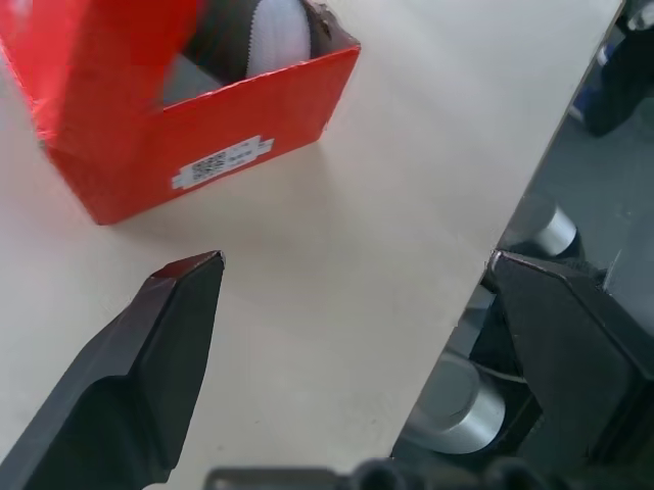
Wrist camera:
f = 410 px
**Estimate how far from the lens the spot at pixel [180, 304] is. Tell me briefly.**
The z-distance from the camera to the spot at pixel [180, 304] is 7.3 cm.

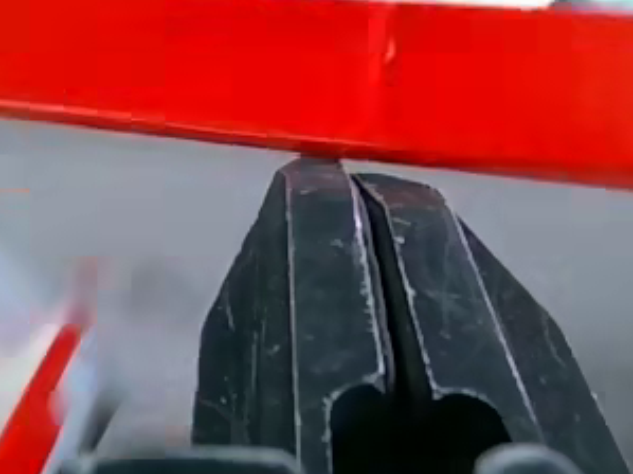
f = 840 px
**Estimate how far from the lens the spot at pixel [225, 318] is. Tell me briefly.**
The z-distance from the camera to the spot at pixel [225, 318] is 8.0 cm.

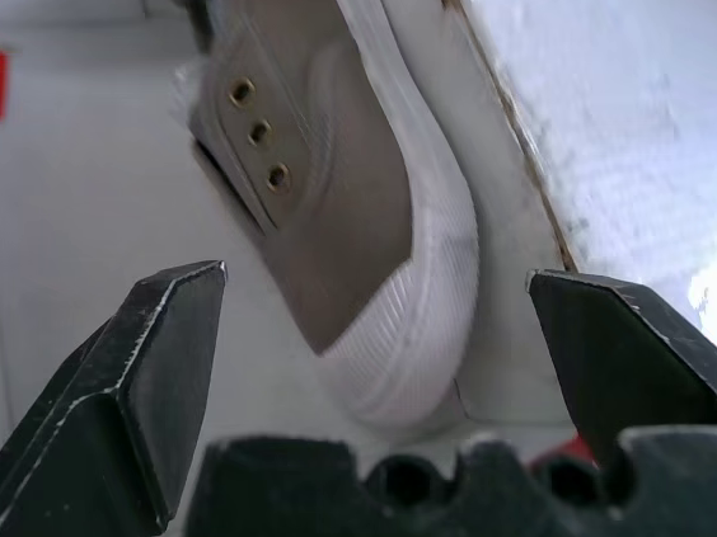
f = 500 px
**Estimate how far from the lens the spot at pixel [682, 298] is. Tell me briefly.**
The z-distance from the camera to the spot at pixel [682, 298] is 11.7 cm.

